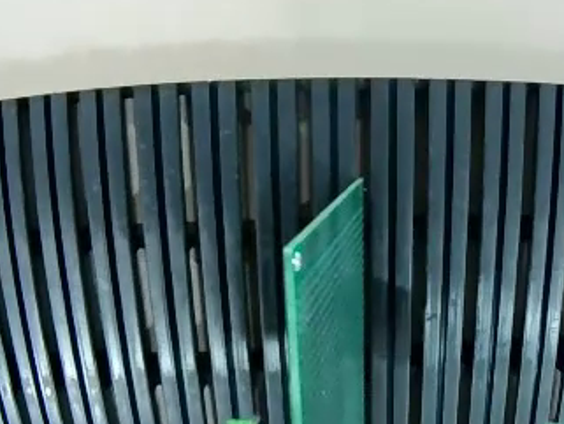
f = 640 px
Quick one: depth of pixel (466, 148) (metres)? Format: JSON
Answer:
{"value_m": 0.17}
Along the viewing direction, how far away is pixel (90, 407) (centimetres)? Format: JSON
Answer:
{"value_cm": 19}
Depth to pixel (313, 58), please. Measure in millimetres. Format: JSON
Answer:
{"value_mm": 184}
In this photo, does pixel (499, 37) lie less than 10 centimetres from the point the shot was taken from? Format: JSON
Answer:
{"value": false}
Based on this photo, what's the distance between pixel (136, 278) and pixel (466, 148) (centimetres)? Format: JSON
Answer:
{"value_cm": 10}
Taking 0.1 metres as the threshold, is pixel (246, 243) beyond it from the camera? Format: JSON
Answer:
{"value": true}
